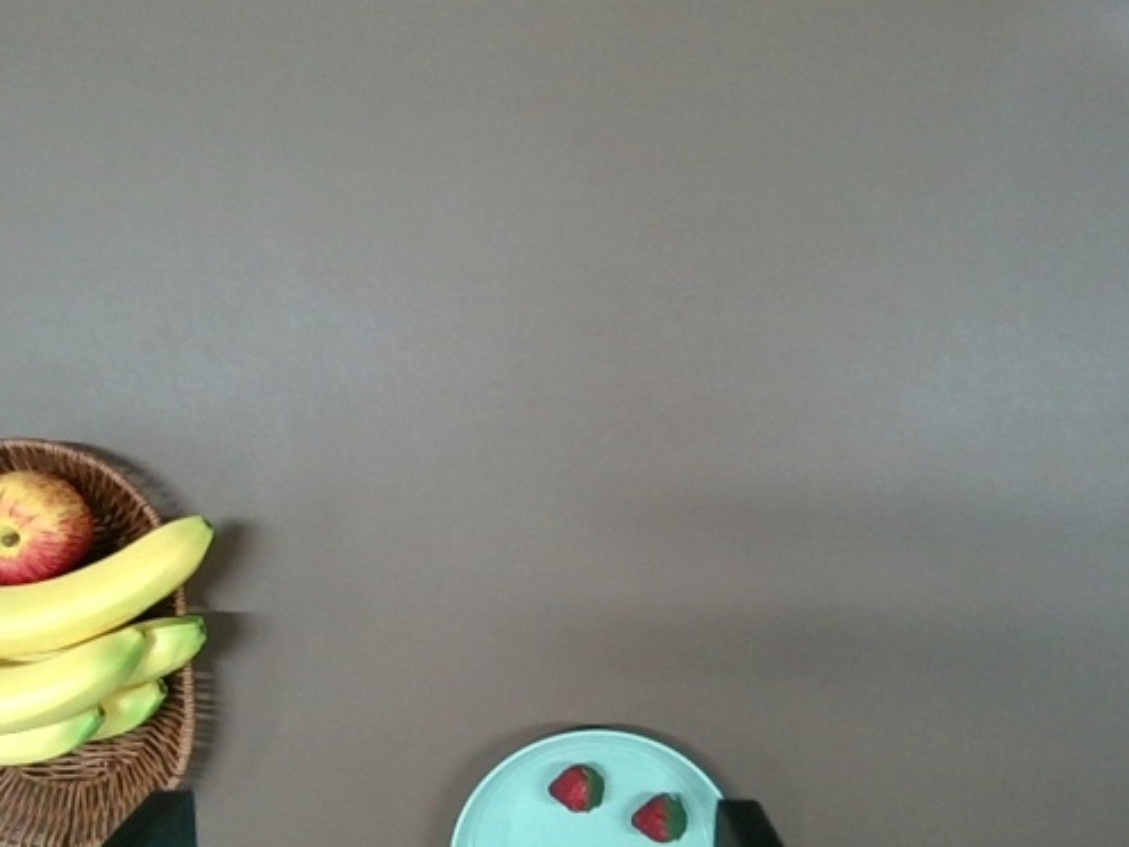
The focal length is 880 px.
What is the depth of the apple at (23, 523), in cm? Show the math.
True size ≈ 6.8 cm
Opposite edges: (23, 471), (23, 582)
Size in the image = 582 - 471 = 111 px
Depth = focal length * true size / size in the image = 880 * 6.8 / 111 = 53.9 cm
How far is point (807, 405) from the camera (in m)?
0.581
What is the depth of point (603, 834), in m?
0.610
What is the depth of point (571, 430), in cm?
58.6
